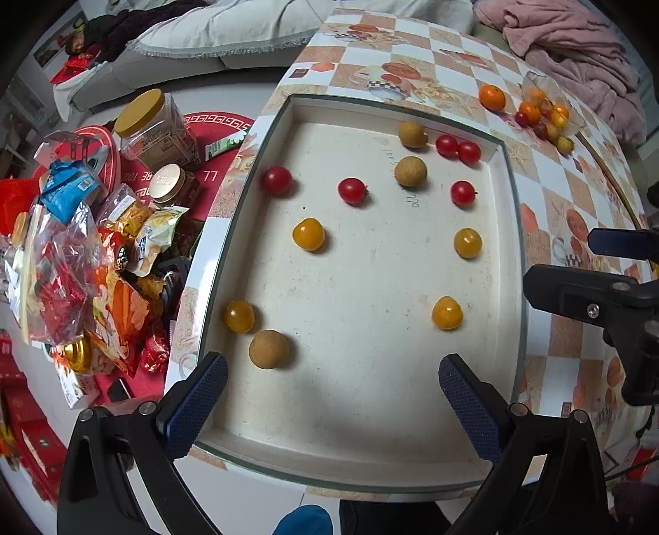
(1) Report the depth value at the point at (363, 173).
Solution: 196 mm.
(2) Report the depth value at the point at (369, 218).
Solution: 186 mm.
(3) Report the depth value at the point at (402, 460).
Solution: 147 mm.
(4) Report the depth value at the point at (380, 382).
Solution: 160 mm.
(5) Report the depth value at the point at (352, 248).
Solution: 181 mm.
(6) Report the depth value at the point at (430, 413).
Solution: 155 mm.
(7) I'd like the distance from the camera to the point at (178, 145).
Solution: 353 mm.
